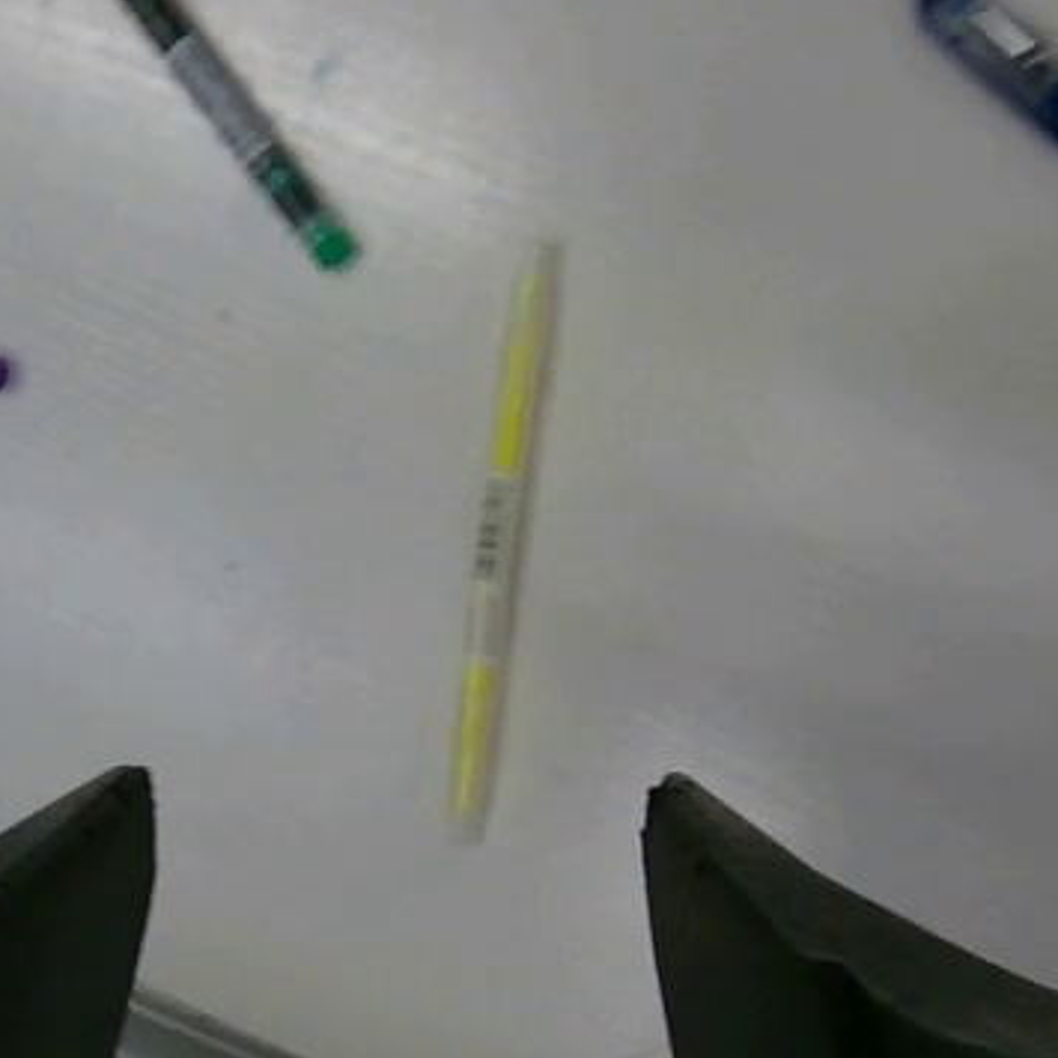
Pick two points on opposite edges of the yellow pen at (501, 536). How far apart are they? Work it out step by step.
Actual size ~ 14.8 cm
Opposite edges: (462, 834), (540, 253)
Size in the image = sqrt((540 - 462)**2 + (834 - 253)**2) = 586 px
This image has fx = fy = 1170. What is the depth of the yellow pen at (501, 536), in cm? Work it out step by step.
Distance from the camera = focal length * actual size / size in the image = 1170 * 14.8 / 586 = 29.5 cm
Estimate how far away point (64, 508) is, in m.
0.306
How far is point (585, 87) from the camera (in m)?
0.251
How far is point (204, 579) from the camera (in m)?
0.305
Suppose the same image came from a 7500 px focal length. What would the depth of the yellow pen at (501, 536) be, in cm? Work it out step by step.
Distance from the camera = focal length * actual size / size in the image = 7500 * 14.8 / 586 = 189.4 cm
